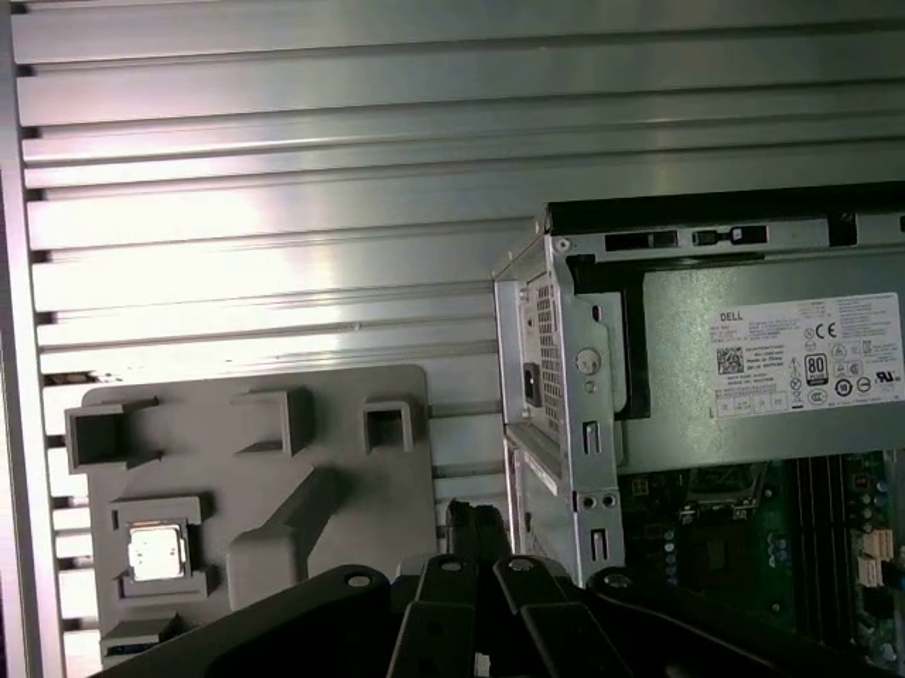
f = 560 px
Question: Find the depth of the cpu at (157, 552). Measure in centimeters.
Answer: 34.2 cm.

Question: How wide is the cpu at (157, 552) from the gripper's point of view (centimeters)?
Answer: 3.5 cm.

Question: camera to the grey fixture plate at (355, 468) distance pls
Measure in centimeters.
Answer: 36.0 cm.

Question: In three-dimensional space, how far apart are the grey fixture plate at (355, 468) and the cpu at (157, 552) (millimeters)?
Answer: 130 mm.

